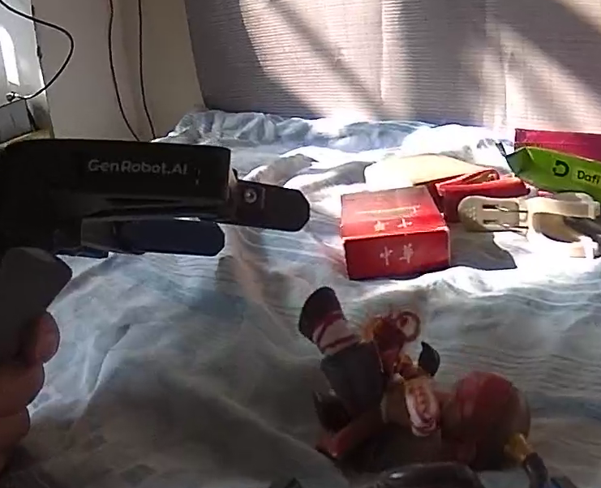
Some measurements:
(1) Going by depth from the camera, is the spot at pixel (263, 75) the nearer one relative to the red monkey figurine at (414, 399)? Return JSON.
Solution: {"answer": false}
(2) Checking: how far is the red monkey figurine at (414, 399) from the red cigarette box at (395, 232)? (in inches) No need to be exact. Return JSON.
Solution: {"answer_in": 6}
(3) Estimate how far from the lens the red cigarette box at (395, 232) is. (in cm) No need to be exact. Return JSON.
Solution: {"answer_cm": 31}
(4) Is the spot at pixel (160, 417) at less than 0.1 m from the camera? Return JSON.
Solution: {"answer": false}
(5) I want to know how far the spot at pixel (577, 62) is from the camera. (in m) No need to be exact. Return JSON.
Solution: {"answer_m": 0.48}
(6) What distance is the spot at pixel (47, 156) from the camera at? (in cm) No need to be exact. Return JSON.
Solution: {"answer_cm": 20}
